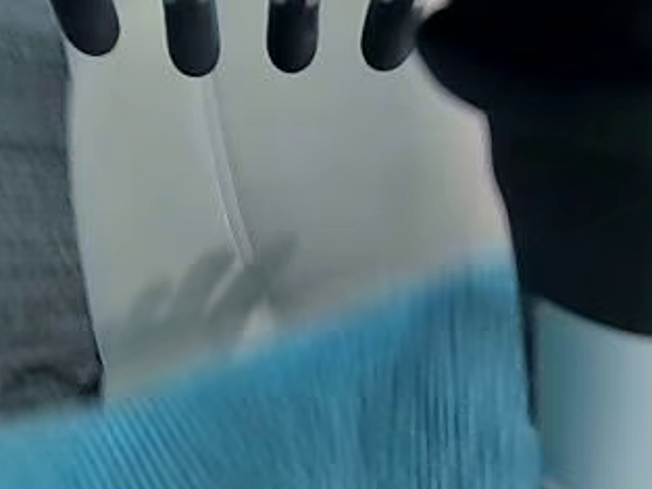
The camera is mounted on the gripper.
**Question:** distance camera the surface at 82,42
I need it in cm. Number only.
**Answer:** 15.6

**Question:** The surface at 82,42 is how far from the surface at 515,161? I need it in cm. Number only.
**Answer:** 12.6

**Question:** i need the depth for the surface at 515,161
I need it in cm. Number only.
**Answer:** 6.6

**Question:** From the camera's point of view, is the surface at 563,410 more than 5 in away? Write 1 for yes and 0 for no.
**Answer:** 0

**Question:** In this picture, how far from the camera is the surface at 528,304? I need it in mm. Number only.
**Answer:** 74

